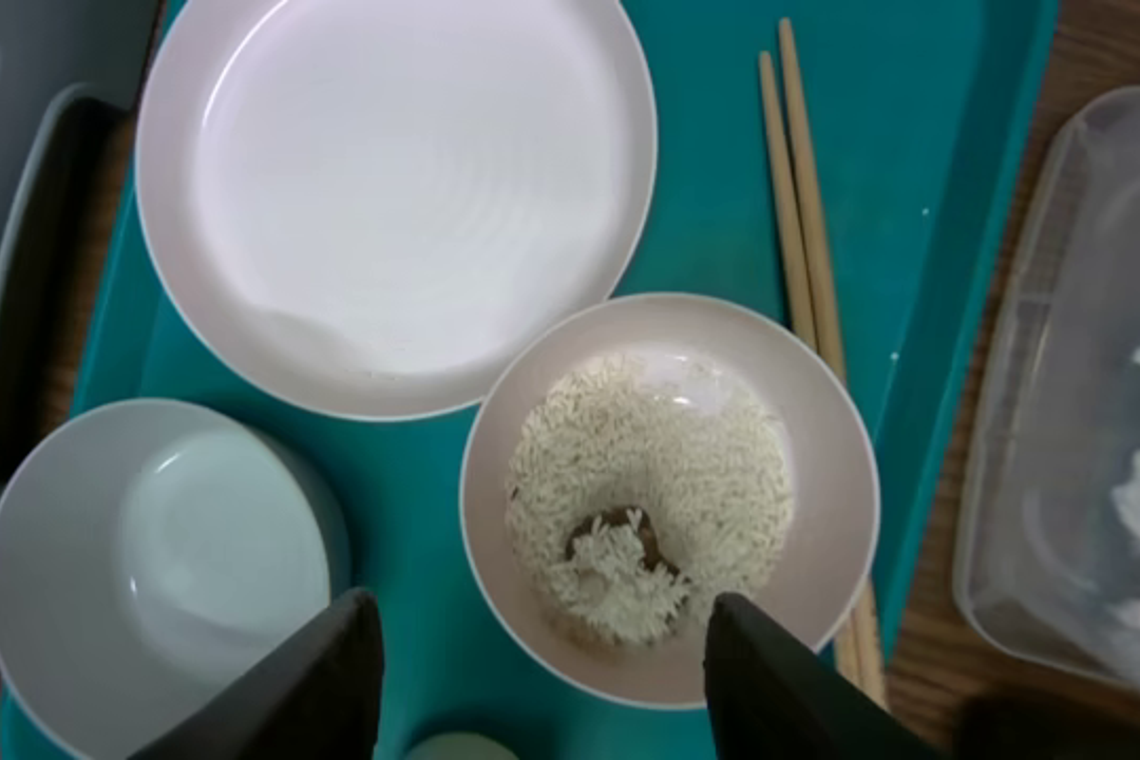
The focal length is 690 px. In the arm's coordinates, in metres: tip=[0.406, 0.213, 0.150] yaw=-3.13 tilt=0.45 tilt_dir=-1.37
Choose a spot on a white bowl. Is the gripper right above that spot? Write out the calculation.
White bowl: at (169, 547)
Going straight down, the gripper lands at: (578, 486)
Offset right in the image ≈ -0.157 m
Offset up in the image ≈ -0.031 m
Image right, in the arm's axes = (cos(yaw), sin(yaw)) = (cos(-3.13), sin(-3.13)) = (-1.000, -0.012)
Image up, in the arm's axes = (-sin(yaw), cos(yaw)) = (0.012, -1.000)
Move = offset right * image right + offset up * image up = -0.157 * (-1.000, -0.012) + (-0.031) * (0.012, -1.000) = (0.157, 0.033) m
Goal = tip + move = (0.406, 0.213) + (0.157, 0.033) = (0.563, 0.246) m
Distance to move = sqrt(0.157^2 + 0.033^2) = 0.160 m
Lined up (within 0.02 m)? 0.160 >= 0.02, so no
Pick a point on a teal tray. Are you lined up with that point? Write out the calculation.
Teal tray: at (923, 66)
Going straight down, the gripper lands at: (578, 486)
Offset right in the image ≈ 0.118 m
Offset up in the image ≈ 0.146 m
Image right, in the arm's axes = (cos(yaw), sin(yaw)) = (cos(-3.13), sin(-3.13)) = (-1.000, -0.012)
Image up, in the arm's axes = (-sin(yaw), cos(yaw)) = (0.012, -1.000)
Move = offset right * image right + offset up * image up = 0.118 * (-1.000, -0.012) + 0.146 * (0.012, -1.000) = (-0.116, -0.147) m
Goal = tip + move = (0.406, 0.213) + (-0.116, -0.147) = (0.290, 0.066) m
Distance to move = sqrt((-0.116)^2 + (-0.147)^2) = 0.187 m
Lined up (within 0.02 m)? 0.187 >= 0.02, so no
